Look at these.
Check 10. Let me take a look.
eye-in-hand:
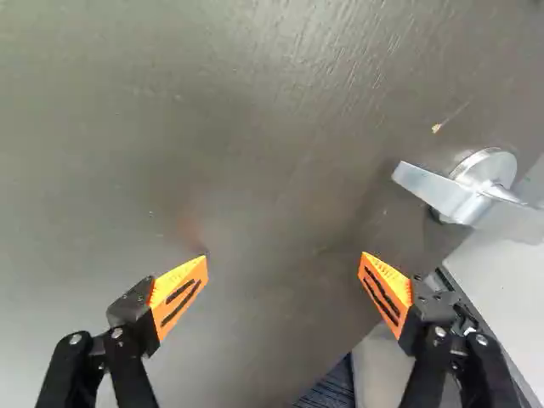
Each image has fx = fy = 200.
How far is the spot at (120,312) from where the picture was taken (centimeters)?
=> 10.5 cm
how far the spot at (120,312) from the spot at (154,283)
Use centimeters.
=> 2.6 cm
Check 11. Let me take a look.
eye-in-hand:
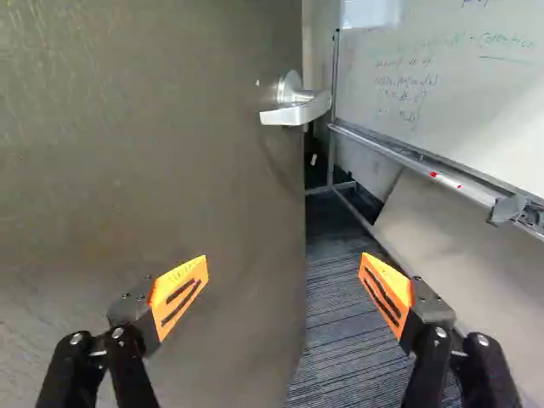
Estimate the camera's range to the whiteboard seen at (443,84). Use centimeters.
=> 71.7 cm
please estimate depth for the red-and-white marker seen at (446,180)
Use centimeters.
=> 72.4 cm
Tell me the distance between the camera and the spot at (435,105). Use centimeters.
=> 76.2 cm
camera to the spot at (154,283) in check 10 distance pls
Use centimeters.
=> 13.1 cm
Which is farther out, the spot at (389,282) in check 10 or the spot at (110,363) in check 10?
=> the spot at (389,282) in check 10
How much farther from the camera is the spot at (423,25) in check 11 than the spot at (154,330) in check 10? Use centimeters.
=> 62.1 cm
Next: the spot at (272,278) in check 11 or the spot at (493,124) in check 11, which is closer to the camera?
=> the spot at (272,278) in check 11
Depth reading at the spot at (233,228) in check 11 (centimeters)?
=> 26.9 cm
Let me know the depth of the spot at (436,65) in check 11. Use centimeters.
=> 72.4 cm
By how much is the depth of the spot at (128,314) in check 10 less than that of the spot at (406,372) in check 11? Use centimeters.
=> 71.5 cm
